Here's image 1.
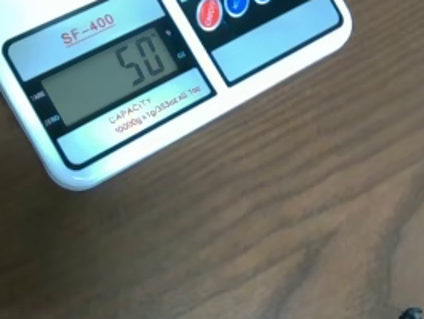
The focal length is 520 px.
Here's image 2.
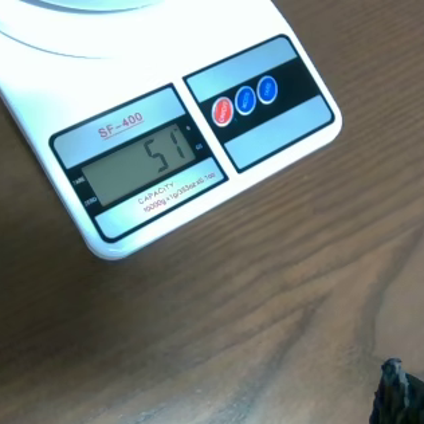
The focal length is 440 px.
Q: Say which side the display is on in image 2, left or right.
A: left
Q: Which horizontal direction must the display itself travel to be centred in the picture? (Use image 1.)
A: right
